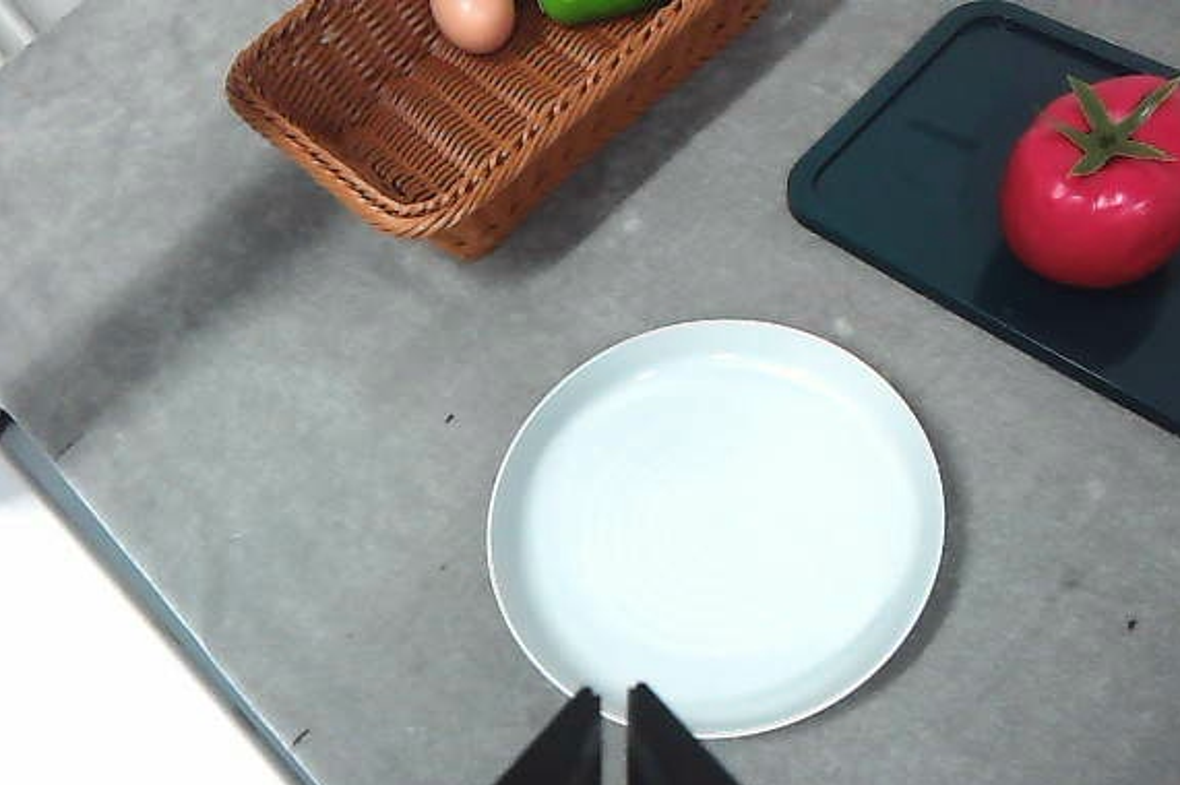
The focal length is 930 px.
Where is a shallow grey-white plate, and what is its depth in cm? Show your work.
Pixel: (554, 622)
Edge pixels: (507, 452), (930, 595)
Apparent span = √((930 − 507)² + (595 − 452)²) = 447 px
Actual span ≈ 18.6 cm
Distance = focal length × actual span ÷ apparent span = 930 × 18.6 ÷ 447 = 38.7 cm
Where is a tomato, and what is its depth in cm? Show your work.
Pixel: (1108, 180)
Edge pixels: (1112, 77), (1112, 286)
Apparent span = 286 − 77 = 209 px
Actual span ≈ 8.1 cm
Distance = focal length × actual span ÷ apparent span = 930 × 8.1 ÷ 209 = 36.0 cm
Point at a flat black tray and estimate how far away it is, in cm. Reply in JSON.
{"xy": [924, 186], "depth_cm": 44.1}
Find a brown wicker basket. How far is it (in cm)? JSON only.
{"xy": [430, 145], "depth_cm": 52.2}
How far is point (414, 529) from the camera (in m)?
0.427
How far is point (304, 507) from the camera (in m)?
0.445
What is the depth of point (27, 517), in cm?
47.9
